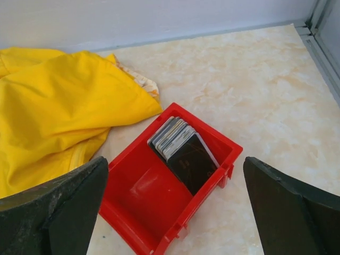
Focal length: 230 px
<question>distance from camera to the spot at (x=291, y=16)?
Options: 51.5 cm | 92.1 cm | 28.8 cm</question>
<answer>51.5 cm</answer>
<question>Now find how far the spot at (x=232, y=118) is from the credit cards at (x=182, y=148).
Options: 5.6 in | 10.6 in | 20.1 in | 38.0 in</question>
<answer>5.6 in</answer>
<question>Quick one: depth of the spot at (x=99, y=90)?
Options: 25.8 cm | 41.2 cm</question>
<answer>41.2 cm</answer>
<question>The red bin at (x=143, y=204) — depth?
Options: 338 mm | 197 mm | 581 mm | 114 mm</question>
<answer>338 mm</answer>
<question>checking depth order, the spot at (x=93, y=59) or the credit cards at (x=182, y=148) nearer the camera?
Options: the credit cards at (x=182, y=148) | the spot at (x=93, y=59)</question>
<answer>the credit cards at (x=182, y=148)</answer>
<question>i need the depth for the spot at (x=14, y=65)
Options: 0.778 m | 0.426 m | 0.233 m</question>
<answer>0.426 m</answer>
